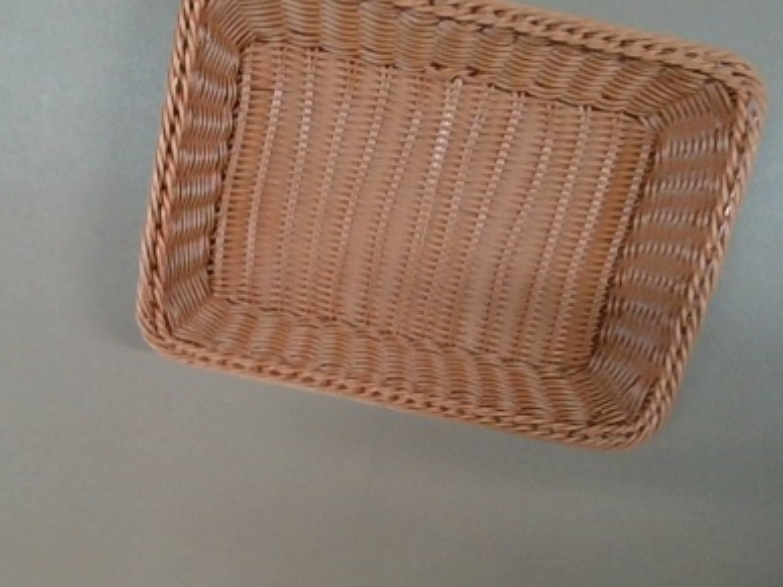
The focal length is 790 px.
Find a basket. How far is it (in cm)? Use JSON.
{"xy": [446, 204], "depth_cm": 52.4}
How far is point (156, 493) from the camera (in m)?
0.584
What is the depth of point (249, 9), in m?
0.468
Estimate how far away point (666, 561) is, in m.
0.587
